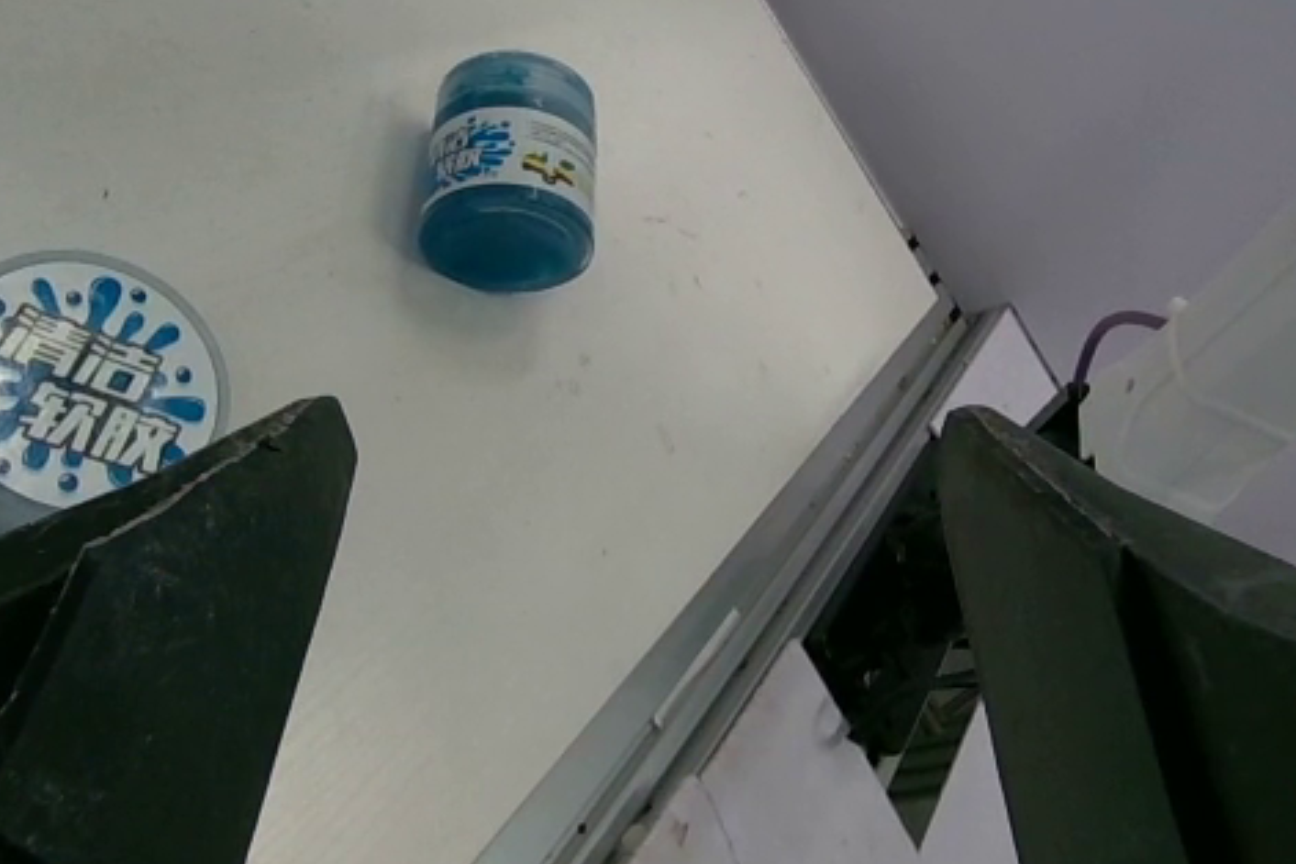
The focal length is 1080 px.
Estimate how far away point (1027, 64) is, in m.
0.711
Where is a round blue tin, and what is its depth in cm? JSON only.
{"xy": [53, 392], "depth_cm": 22.9}
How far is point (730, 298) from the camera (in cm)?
55.0
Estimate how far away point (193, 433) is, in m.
0.248
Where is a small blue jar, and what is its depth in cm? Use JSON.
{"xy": [507, 166], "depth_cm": 38.0}
